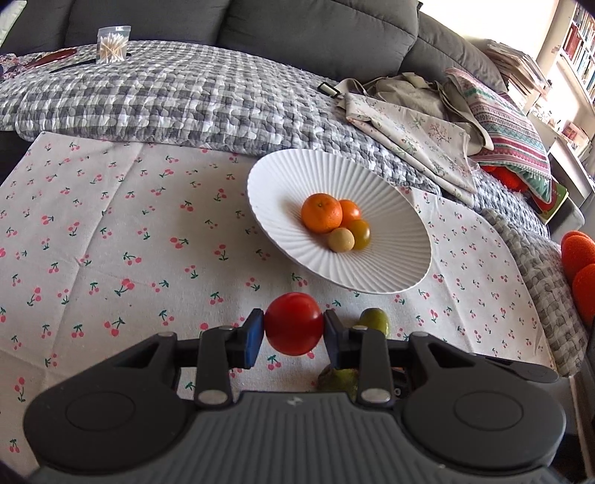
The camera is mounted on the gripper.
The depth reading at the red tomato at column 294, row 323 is one hundred thirty-nine millimetres.
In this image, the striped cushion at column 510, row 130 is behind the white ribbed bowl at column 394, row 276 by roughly two hundred sixty-two millimetres.
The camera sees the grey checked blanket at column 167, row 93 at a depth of three hundred fifteen millimetres.
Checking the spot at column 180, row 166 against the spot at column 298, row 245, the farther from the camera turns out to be the spot at column 180, row 166.
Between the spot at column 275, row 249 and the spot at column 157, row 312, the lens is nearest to the spot at column 157, row 312.
